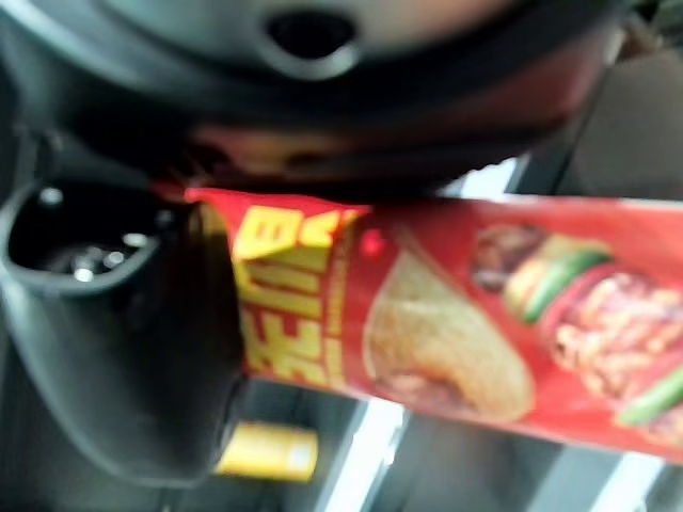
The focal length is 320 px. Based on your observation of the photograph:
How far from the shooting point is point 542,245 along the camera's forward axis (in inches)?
2.76

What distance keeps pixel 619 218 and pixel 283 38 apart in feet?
0.250

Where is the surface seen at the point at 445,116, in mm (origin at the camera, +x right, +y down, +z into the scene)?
(16, -24, 50)

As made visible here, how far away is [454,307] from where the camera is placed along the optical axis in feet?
0.244

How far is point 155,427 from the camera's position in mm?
70

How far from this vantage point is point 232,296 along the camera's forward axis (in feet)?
0.260

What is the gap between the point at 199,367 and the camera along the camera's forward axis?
0.237ft

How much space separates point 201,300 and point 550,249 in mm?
76

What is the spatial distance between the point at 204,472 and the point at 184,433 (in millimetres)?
19

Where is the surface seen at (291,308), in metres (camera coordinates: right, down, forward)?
(-0.012, 0.010, 0.080)

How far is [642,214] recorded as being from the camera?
0.069 meters

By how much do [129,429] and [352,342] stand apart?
5.1 centimetres

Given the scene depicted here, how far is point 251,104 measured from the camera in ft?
0.150

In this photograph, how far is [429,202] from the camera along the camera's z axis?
79mm

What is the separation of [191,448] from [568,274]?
95 millimetres

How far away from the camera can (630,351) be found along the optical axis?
0.063 metres

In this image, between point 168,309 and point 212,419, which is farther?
point 212,419

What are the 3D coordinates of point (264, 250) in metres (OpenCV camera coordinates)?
(-0.019, -0.004, 0.078)

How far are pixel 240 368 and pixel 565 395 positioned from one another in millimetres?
77
